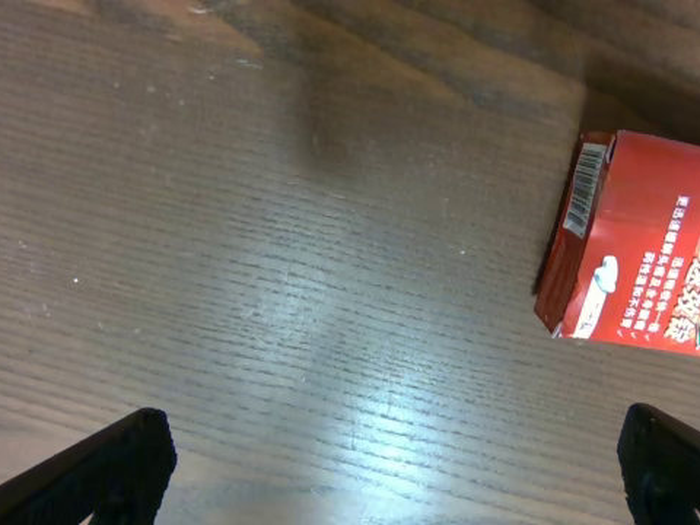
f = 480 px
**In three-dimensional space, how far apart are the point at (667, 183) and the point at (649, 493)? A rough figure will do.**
around 10 cm

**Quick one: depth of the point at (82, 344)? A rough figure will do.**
around 21 cm

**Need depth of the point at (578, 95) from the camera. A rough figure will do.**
around 16 cm

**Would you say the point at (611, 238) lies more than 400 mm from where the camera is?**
no

